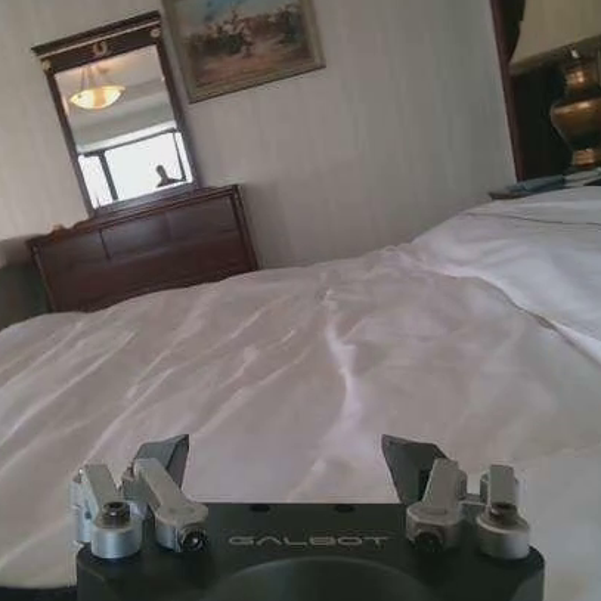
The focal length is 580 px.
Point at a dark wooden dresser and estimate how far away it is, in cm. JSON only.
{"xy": [142, 247], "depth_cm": 298.5}
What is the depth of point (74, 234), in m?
2.989
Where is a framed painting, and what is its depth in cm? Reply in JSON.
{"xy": [241, 31], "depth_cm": 316.0}
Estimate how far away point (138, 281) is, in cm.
302.4
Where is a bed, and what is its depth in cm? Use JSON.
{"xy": [386, 362], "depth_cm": 62.9}
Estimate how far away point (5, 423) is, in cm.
74.7
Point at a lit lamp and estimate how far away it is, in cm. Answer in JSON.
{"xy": [573, 50], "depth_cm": 193.9}
